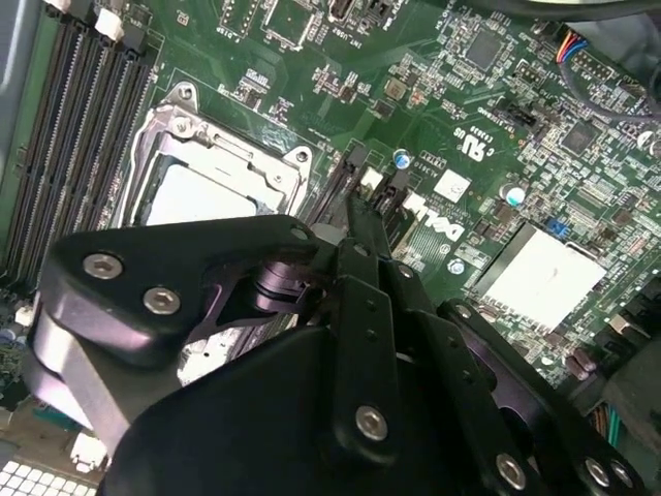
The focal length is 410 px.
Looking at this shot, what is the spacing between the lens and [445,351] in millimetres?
90

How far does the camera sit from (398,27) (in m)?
0.162

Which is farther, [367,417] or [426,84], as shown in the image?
[426,84]

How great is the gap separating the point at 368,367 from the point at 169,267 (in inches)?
1.67

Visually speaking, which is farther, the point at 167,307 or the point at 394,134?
the point at 394,134

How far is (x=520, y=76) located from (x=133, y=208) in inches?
7.10

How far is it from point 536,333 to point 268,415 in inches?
7.89

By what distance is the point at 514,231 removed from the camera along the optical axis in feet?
0.648

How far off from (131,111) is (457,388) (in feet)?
0.554

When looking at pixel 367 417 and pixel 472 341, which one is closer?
pixel 367 417

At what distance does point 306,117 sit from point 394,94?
38 mm

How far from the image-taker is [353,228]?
0.139 meters

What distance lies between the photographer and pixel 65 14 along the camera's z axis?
0.150 m

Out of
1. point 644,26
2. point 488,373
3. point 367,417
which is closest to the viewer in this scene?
point 367,417

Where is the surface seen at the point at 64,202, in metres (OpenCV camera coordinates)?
(-0.126, -0.021, 0.193)

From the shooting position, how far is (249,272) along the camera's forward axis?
0.111 meters

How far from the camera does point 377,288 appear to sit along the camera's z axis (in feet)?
0.366

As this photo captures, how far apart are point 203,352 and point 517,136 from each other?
195mm

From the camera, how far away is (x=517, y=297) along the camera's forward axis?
0.662ft

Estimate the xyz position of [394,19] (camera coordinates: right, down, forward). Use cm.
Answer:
(2.6, -9.0, 16.1)

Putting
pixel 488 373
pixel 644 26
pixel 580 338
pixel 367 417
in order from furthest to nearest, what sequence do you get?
pixel 580 338 > pixel 644 26 > pixel 488 373 > pixel 367 417

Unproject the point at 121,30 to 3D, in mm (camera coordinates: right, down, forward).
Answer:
(-77, -80, 151)

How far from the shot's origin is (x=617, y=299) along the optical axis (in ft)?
0.695
